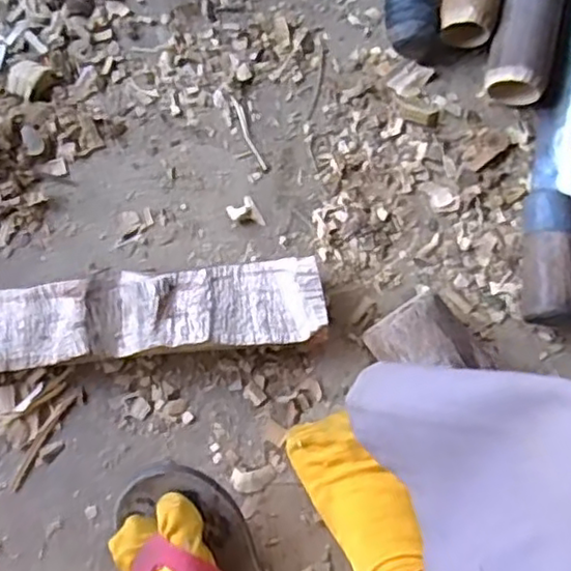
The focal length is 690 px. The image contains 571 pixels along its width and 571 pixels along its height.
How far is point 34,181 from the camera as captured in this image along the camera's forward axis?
0.601 meters

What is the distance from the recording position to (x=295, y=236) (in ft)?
2.014

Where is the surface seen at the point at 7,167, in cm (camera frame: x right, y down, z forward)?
(-25.1, -10.7, 59.7)

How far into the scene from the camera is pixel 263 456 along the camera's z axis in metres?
0.579

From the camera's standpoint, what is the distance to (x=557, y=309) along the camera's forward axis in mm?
558

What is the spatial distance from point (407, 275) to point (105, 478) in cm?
30.8

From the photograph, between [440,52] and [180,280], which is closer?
[180,280]

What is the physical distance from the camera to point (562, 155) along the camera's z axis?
609mm

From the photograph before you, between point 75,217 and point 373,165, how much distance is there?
273 millimetres

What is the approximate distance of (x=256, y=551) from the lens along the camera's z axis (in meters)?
0.565

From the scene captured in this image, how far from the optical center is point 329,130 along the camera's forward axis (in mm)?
629

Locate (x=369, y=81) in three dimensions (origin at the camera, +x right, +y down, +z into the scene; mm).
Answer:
(77, -191, 639)

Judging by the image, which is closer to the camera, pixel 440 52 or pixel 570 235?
pixel 570 235

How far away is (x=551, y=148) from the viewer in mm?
616

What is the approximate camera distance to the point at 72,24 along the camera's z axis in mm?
620

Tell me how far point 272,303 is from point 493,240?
207 millimetres

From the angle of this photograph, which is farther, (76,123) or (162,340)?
(76,123)

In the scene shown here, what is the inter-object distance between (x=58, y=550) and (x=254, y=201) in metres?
0.333

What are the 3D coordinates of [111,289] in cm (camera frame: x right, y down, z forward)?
(-14.3, 0.3, 55.4)

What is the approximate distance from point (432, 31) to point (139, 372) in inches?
15.74

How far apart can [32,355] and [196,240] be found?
0.169m
